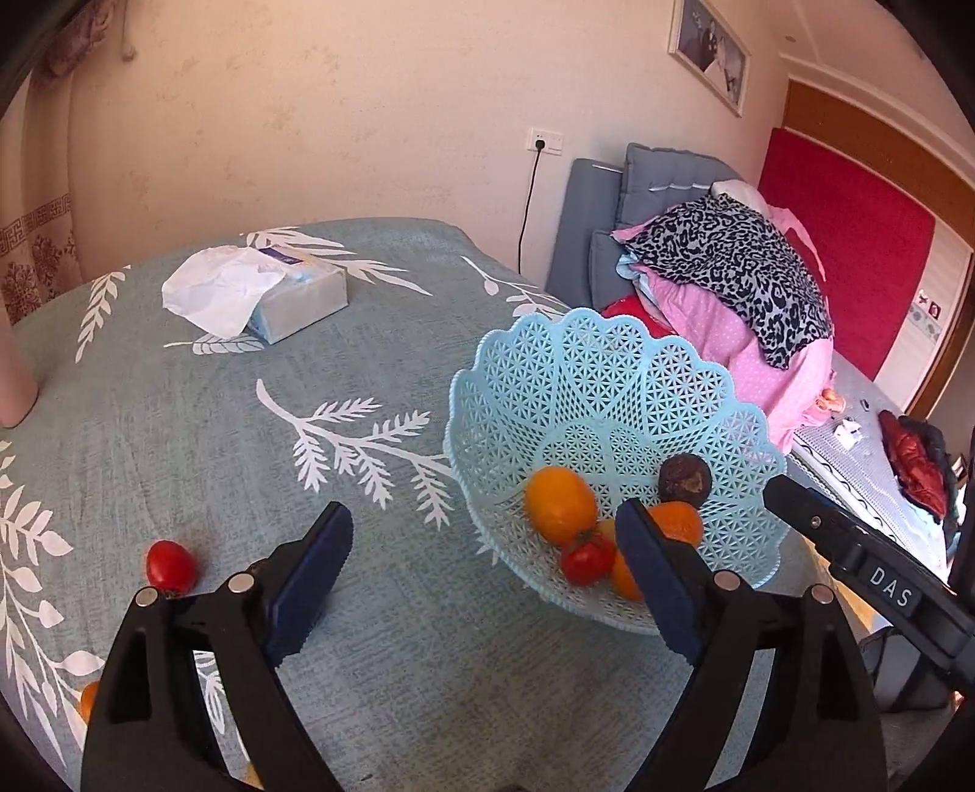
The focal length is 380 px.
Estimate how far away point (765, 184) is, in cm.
224.4
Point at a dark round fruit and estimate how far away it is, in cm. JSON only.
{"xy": [685, 474], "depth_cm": 20.3}
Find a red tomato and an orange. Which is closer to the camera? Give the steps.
Red tomato: pixel (587, 559), depth ≈ 15.2 cm
Orange: pixel (560, 501), depth ≈ 17.7 cm
Compare the depths: 15.2 < 17.7
Answer: red tomato
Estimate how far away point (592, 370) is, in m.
0.269
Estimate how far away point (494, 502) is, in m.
0.183
